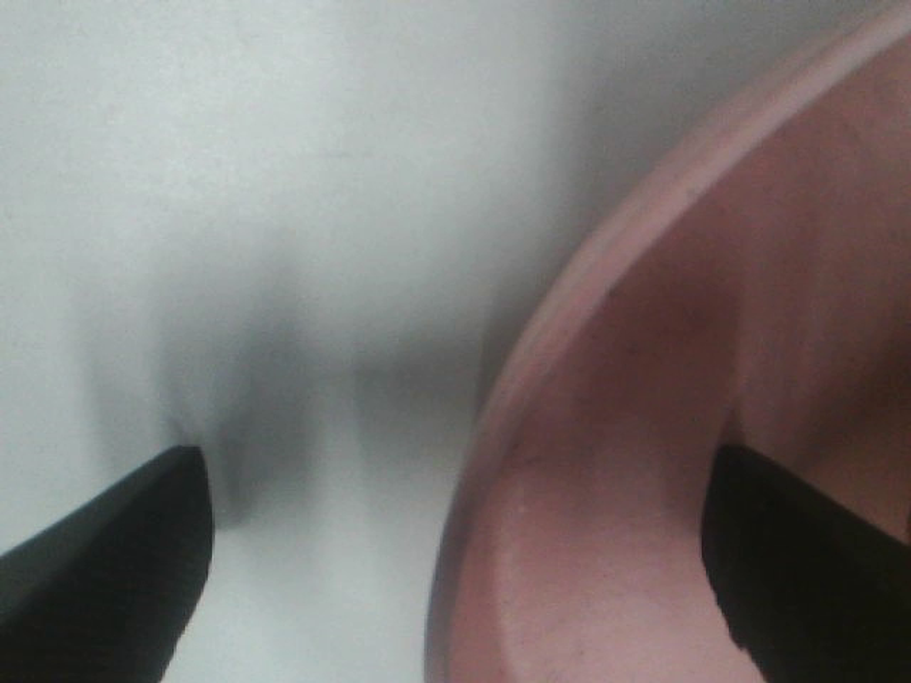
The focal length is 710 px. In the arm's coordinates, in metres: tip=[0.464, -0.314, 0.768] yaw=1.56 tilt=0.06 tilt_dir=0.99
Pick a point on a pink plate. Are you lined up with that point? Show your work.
Pink plate: pixel (683, 357)
Spot straight below the gripper: (457, 498)
Gap right in the picture ≈ 0.036 m
Gap up in the picture ≈ 0.025 m
Picture right, in the arm's axes = (cos(yaw), sin(yaw)) = (cos(1.56), sin(1.56)) = (0.011, 1.000)
Picture up, in the arm's axes = (-sin(yaw), cos(yaw)) = (-1.000, 0.011)
Move = gap right × picture right + gap up × picture up = 0.036 × (0.011, 1.000) + 0.025 × (-1.000, 0.011) = (-0.025, 0.036) m
Goal = tip + move = (0.464, -0.314) + (-0.025, 0.036) = (0.439, -0.278) m
Distance to move = √((-0.025)² + 0.036²) = 0.044 m
Lined up (within 0.02 m)? 0.044 ≥ 0.02, so no
